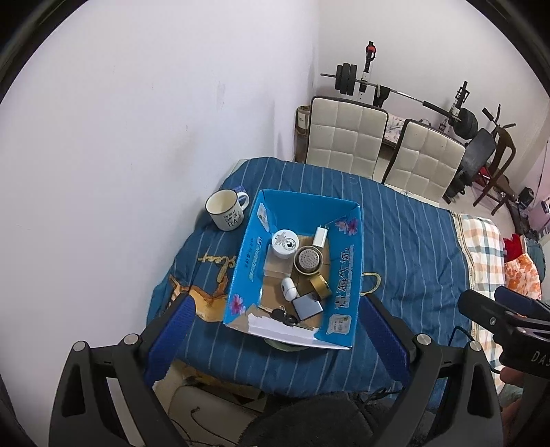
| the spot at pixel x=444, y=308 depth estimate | 0.443 m |
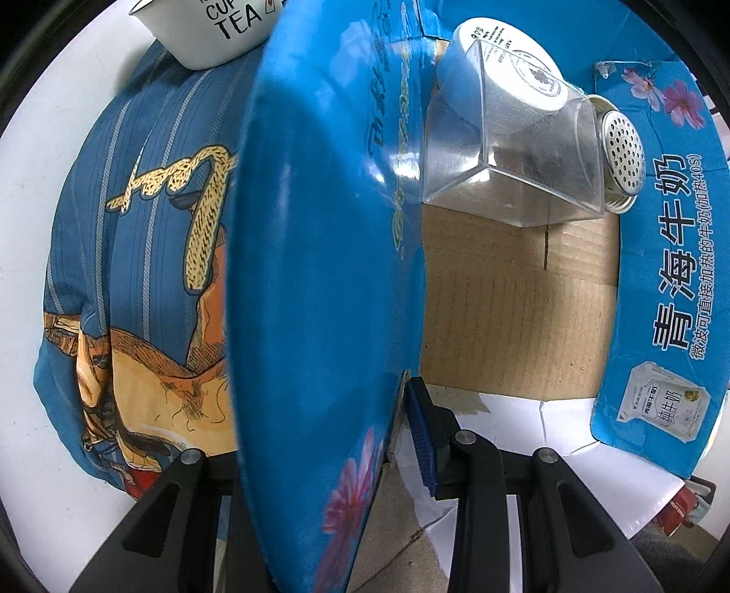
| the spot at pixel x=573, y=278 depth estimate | 0.259 m |
